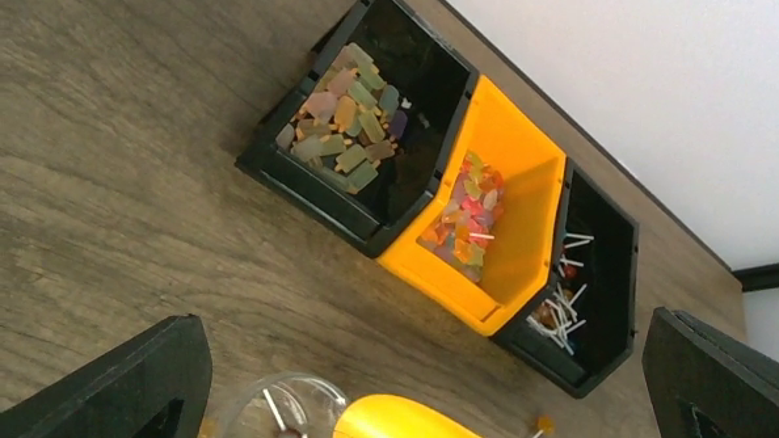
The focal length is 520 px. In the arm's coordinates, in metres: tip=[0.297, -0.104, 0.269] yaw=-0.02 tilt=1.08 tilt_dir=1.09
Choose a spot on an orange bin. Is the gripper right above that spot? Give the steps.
Orange bin: at (531, 185)
Where the gripper would land: (125, 394)
Offset right in the picture ~ 0.296 m
Offset up in the picture ~ 0.186 m
Picture right, in the arm's axes = (cos(yaw), sin(yaw)) = (cos(-0.02), sin(-0.02)) = (1.000, -0.020)
Picture up, in the arm's axes = (-sin(yaw), cos(yaw)) = (0.020, 1.000)
Move = offset right * picture right + offset up * picture up = 0.296 * (1.000, -0.020) + 0.186 * (0.020, 1.000) = (0.300, 0.180) m
New position = tip + move = (0.297, -0.104) + (0.300, 0.180) = (0.597, 0.076) m
Length of the move = sqrt(0.300**2 + 0.180**2) = 0.350 m
Lined up (within 0.02 m)? 0.350 >= 0.02, so no
